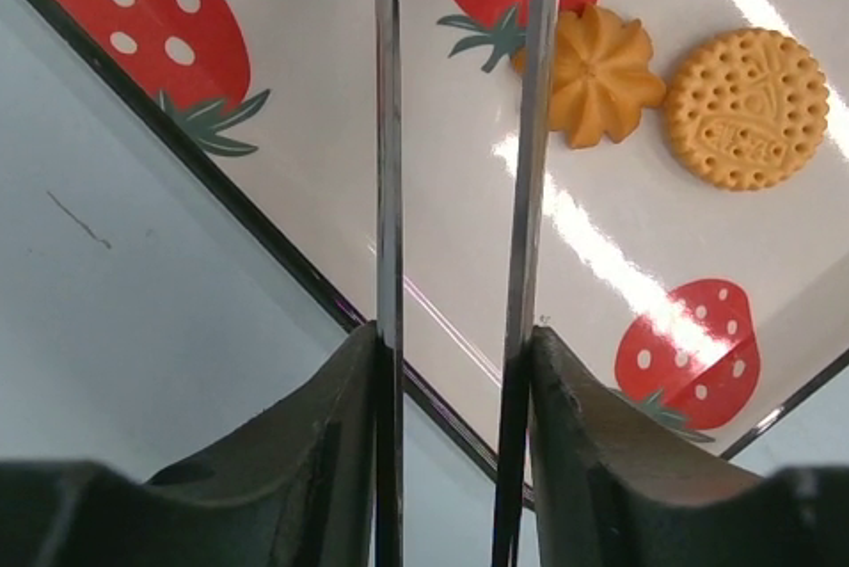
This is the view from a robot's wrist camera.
Operator: Considering true physical size, which is larger: the round orange cookie at x=748, y=96 or the flower-shaped orange cookie at x=606, y=84?
a) the round orange cookie
b) the flower-shaped orange cookie
Robot: a
Operator: Keeping the flower-shaped orange cookie at x=606, y=84 where it is, which way must the round orange cookie at x=748, y=96 be moved to reach it, right or left?
a) left
b) right
Robot: a
